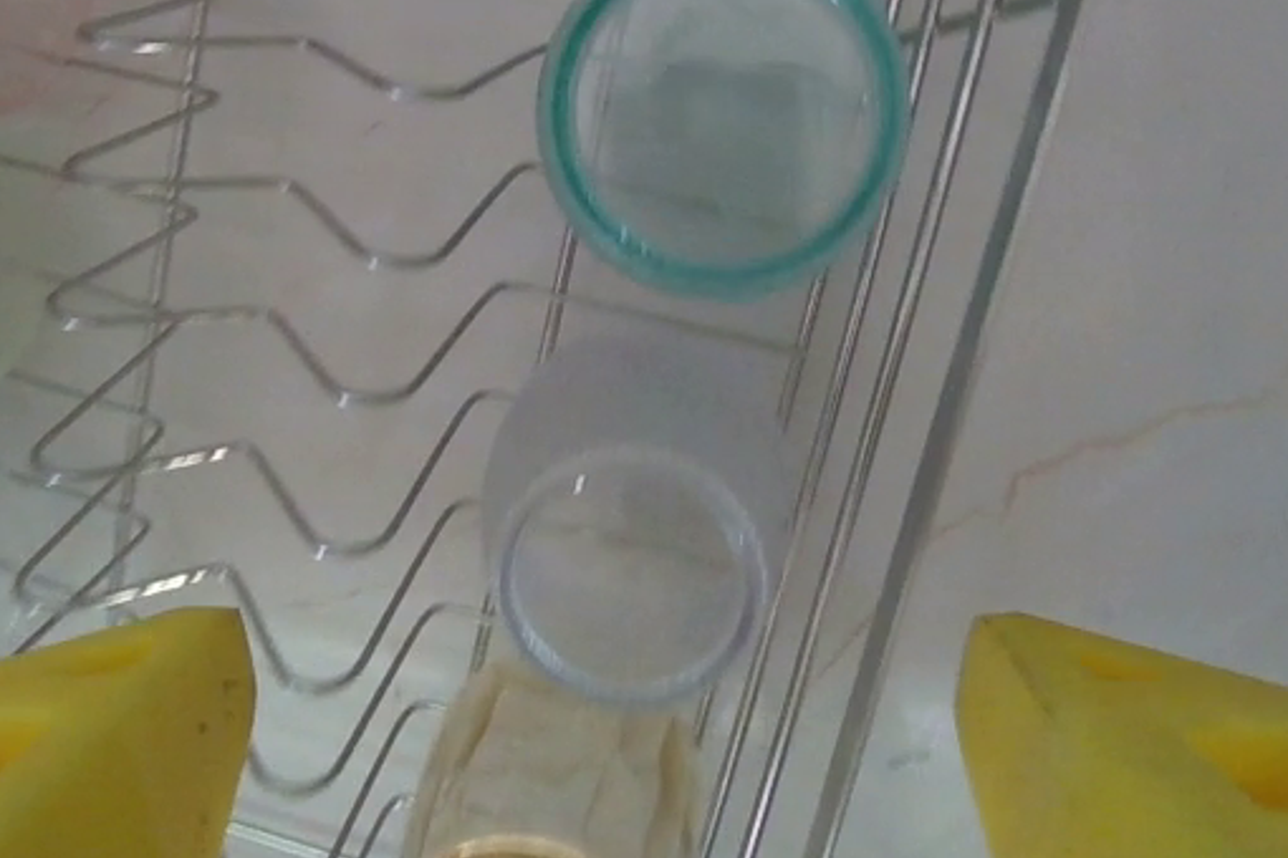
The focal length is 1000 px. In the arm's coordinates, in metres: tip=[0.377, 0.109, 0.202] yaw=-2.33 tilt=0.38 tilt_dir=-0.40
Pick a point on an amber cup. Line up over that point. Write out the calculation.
Amber cup: at (549, 834)
Going straight down, the gripper lands at: (669, 442)
Gap right in the image ≈ -0.023 m
Gap up in the image ≈ -0.083 m
Image right, in the arm's axes = (cos(yaw), sin(yaw)) = (cos(-2.33), sin(-2.33)) = (-0.688, -0.725)
Image up, in the arm's axes = (-sin(yaw), cos(yaw)) = (0.725, -0.688)
Move = gap right × image right + gap up × image up = -0.023 × (-0.688, -0.725) + (-0.083) × (0.725, -0.688) = (-0.044, 0.074) m
New position = tip + move = (0.377, 0.109) + (-0.044, 0.074) = (0.333, 0.183) m
Distance to move = √((-0.044)² + 0.074²) = 0.086 m
Lined up before moving (within 0.02 m)? 0.086 ≥ 0.02, so no
